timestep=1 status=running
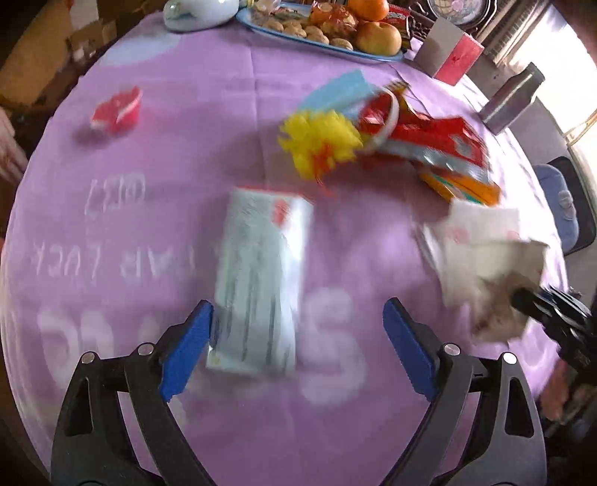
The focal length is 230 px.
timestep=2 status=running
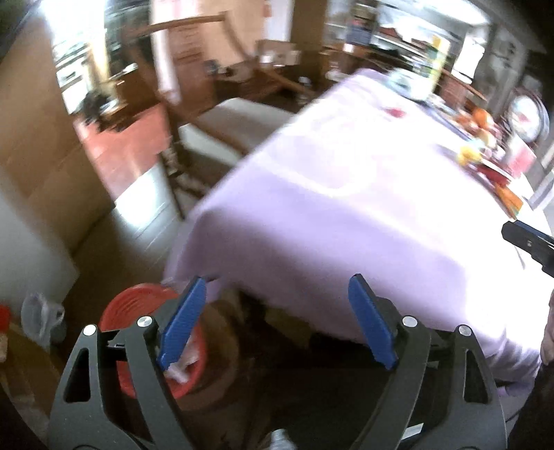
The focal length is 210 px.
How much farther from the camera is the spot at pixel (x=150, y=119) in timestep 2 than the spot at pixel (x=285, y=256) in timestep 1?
1994 millimetres
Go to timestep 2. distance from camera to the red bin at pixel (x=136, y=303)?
317 millimetres
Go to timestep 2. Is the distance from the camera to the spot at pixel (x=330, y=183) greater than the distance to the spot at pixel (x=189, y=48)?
No
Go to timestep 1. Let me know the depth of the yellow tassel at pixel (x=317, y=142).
131 millimetres
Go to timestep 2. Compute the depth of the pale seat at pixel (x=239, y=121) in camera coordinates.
785 millimetres
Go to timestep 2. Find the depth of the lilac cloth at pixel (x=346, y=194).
218 millimetres
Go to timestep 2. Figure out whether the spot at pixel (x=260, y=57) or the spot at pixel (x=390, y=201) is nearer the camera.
The spot at pixel (x=390, y=201)
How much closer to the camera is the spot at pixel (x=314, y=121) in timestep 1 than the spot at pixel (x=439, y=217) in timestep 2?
95 millimetres
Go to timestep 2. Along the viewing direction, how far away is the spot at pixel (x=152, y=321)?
68 millimetres
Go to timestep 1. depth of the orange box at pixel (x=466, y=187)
187 millimetres
